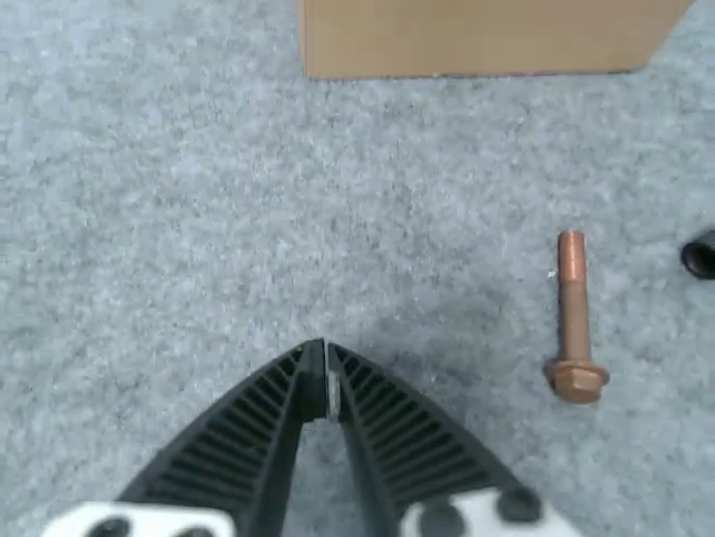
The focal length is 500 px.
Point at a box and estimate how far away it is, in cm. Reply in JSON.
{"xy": [351, 38], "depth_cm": 23.7}
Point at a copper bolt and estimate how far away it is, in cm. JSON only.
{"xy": [577, 379], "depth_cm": 17.2}
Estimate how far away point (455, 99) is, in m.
0.257
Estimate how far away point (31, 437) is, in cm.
16.2
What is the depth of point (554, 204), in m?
0.228
